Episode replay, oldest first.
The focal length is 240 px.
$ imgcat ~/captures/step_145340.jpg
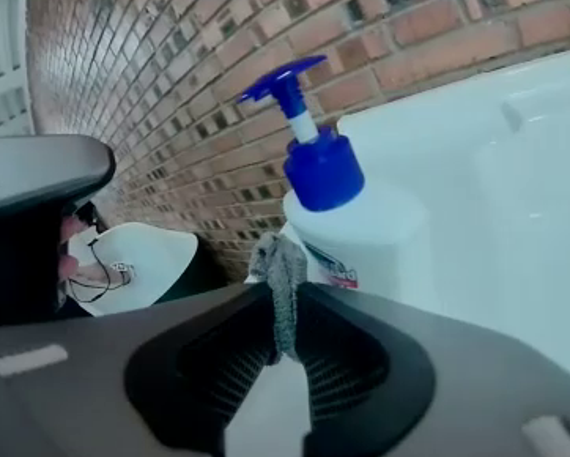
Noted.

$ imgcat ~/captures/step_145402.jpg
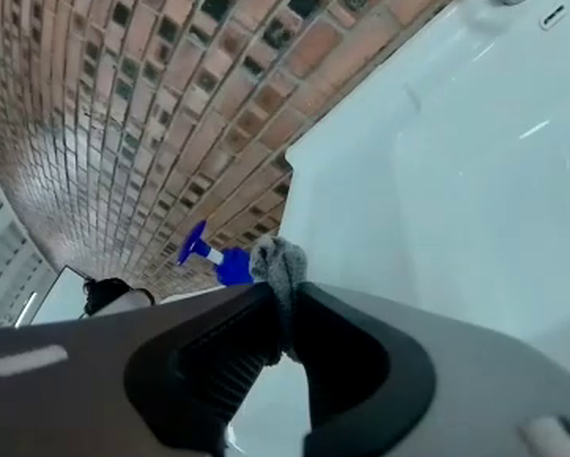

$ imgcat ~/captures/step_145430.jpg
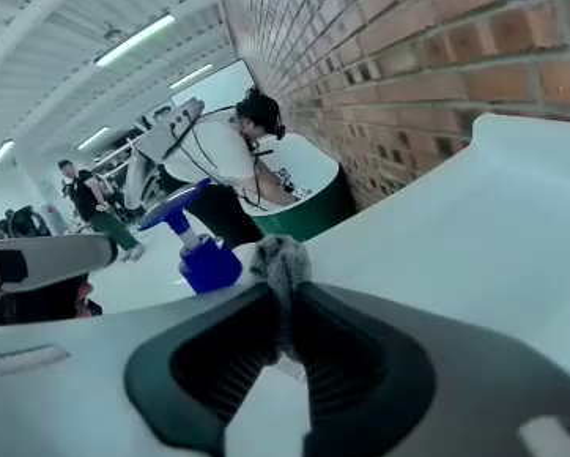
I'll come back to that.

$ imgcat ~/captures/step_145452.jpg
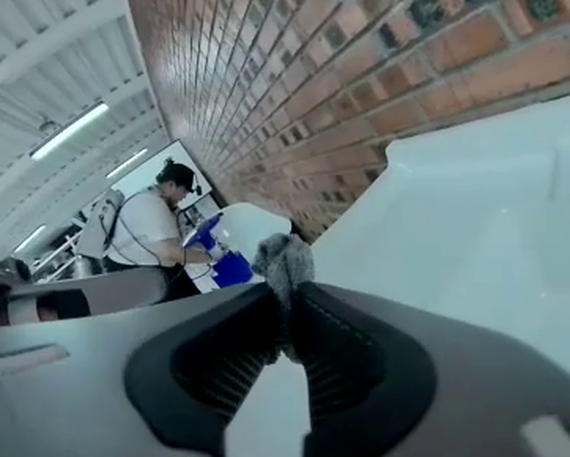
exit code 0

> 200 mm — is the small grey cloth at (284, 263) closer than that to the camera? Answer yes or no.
Yes.
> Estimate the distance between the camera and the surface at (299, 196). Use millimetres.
999 mm.
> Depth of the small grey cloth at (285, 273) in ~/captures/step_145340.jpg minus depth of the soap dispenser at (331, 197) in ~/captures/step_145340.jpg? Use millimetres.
27 mm.
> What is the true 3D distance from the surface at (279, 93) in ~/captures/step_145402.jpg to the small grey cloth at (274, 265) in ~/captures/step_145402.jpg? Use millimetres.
392 mm.
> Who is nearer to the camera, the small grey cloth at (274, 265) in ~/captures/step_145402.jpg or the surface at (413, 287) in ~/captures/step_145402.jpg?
The small grey cloth at (274, 265) in ~/captures/step_145402.jpg.
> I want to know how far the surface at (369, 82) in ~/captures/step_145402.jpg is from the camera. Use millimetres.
339 mm.
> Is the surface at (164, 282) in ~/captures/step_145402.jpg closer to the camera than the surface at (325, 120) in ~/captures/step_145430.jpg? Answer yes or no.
No.
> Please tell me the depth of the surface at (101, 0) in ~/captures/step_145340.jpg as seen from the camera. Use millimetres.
431 mm.
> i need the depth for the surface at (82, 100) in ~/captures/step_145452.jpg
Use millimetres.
2214 mm.
